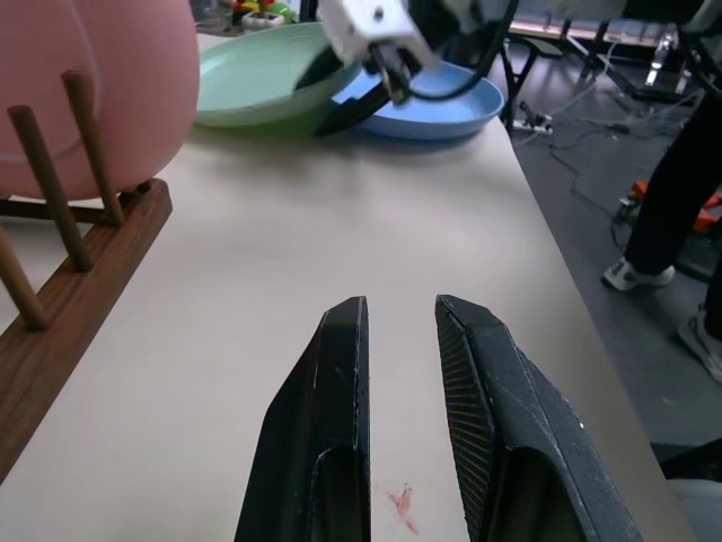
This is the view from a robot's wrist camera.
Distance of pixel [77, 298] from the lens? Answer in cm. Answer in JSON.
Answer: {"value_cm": 19.1}
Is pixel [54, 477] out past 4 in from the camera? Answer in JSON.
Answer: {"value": true}
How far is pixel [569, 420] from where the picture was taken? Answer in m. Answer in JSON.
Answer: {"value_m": 0.063}
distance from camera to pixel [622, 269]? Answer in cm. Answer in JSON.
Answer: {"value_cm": 133.5}
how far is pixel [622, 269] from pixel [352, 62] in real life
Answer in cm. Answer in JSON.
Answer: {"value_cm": 130.6}
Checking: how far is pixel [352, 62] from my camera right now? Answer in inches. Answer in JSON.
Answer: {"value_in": 12.1}
